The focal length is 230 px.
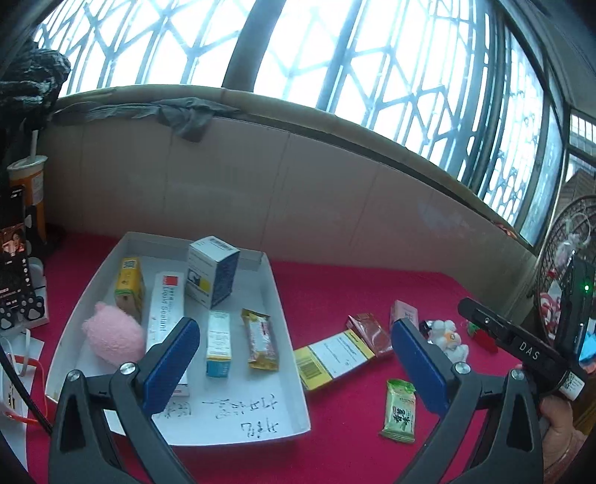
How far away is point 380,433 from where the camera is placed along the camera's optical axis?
0.631ft

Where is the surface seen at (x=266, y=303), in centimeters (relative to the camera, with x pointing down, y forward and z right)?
(7.6, 33.4, -4.3)

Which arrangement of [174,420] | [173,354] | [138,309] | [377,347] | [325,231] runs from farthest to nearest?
[325,231]
[377,347]
[138,309]
[174,420]
[173,354]

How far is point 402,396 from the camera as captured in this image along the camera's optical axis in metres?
0.236

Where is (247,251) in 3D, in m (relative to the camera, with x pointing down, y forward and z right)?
(-0.003, 0.393, -0.082)

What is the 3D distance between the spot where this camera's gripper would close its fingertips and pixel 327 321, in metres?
0.243

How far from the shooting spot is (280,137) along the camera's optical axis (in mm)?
360

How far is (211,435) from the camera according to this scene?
155 mm

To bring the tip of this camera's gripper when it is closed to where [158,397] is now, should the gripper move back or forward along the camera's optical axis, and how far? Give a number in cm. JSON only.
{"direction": "back", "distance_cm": 7.0}

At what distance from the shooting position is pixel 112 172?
29.7cm

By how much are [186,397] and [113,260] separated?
9.05 inches

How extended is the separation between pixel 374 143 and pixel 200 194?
14.56 inches

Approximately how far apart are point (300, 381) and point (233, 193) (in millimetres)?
318

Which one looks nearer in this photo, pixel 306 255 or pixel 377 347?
pixel 377 347

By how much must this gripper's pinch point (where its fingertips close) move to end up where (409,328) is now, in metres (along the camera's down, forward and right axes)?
(0.000, -0.039, 0.052)

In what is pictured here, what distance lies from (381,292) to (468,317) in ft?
1.045

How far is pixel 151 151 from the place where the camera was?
307mm

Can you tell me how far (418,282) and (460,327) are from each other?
0.607 feet

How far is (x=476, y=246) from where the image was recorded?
27.04 inches

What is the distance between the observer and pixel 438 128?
2.125 ft

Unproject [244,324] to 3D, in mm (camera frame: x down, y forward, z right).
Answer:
(97, 296, -68)

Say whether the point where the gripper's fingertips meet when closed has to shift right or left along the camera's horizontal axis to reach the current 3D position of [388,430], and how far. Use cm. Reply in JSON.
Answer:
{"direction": "right", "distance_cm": 10.8}

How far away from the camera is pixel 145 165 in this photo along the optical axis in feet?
1.031

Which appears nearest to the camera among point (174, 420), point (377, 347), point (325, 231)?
point (174, 420)

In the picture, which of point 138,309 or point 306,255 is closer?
point 138,309

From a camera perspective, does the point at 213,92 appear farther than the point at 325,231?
No

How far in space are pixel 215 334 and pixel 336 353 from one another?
0.499 ft
